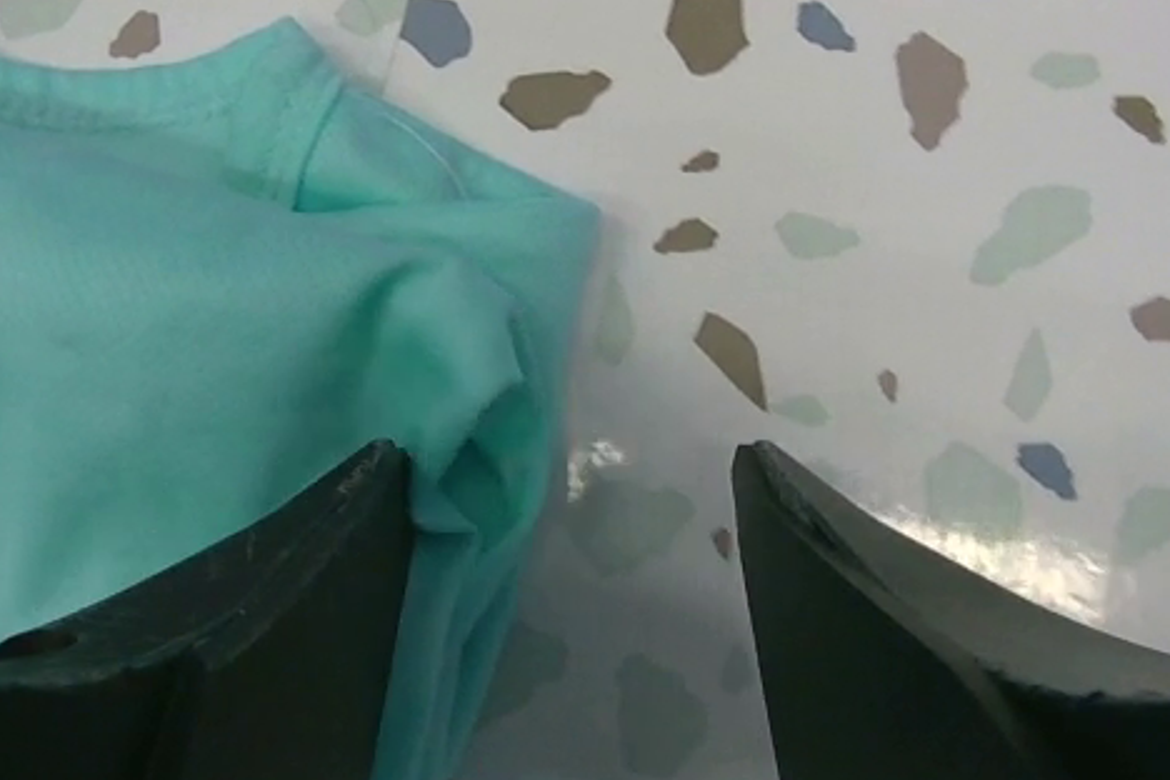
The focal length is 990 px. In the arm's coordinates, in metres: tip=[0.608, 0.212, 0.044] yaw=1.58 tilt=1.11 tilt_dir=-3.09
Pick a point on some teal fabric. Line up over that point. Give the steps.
Teal fabric: at (83, 313)
Where the gripper would land: (578, 477)
Gap right in the picture ≈ -0.066 m
Gap up in the picture ≈ 0.019 m
Picture right, in the arm's axes = (cos(yaw), sin(yaw)) = (cos(1.58), sin(1.58)) = (-0.009, 1.000)
Picture up, in the arm's axes = (-sin(yaw), cos(yaw)) = (-1.000, -0.009)
Move = gap right × picture right + gap up × picture up = -0.066 × (-0.009, 1.000) + 0.019 × (-1.000, -0.009) = (-0.018, -0.066) m
Target = tip + move = (0.608, 0.212) + (-0.018, -0.066) = (0.590, 0.146) m
Distance to move = √((-0.018)² + (-0.066)²) = 0.068 m
Lined up to begin with (within 0.02 m)? 0.068 ≥ 0.02, so no
